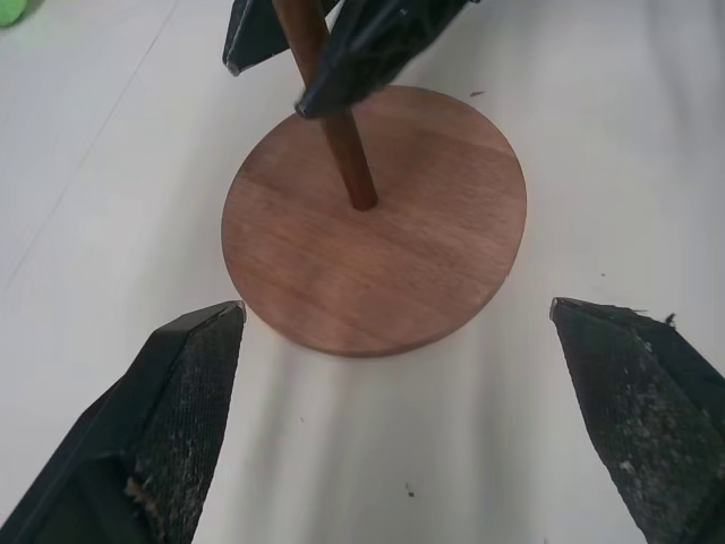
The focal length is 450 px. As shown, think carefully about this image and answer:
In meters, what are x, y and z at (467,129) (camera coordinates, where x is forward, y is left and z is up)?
(0.210, -0.049, 0.068)

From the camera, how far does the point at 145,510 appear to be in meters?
0.060

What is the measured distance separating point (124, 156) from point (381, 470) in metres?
0.232

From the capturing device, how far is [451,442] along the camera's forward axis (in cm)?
16.8

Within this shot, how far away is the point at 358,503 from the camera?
16.6cm

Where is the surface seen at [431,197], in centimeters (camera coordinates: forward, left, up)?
(19.8, -3.0, 3.4)

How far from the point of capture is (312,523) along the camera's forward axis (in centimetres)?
16.6

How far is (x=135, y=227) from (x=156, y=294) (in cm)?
4.6

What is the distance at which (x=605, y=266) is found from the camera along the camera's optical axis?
7.25 inches

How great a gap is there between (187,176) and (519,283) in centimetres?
18.5

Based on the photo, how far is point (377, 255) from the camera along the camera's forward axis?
7.57 inches

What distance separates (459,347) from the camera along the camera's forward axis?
182 millimetres

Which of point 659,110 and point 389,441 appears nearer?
point 389,441

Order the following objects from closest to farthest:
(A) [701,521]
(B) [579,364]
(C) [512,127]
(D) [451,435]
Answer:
(A) [701,521] < (B) [579,364] < (D) [451,435] < (C) [512,127]

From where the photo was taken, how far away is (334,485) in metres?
0.170

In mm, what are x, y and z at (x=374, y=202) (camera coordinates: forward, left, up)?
(200, -5, 32)

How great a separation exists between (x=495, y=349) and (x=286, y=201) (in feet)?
0.381

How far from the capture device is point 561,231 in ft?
0.636

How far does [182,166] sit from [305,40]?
0.552 ft

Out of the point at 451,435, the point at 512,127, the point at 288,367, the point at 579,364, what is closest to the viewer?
the point at 579,364

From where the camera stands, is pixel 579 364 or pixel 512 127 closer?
pixel 579 364

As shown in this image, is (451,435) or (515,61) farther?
(515,61)

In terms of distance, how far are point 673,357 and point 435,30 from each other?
93 mm
